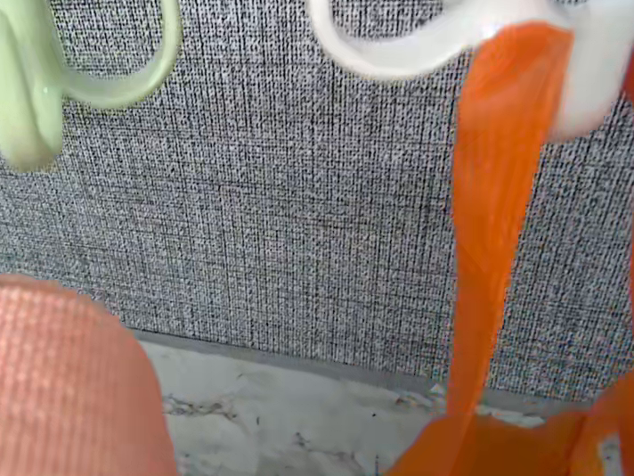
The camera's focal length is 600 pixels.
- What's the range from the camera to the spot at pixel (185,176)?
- Approx. 56.7 cm
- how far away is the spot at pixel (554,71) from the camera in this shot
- Approx. 11.6 cm
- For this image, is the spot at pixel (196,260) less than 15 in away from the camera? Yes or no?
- No
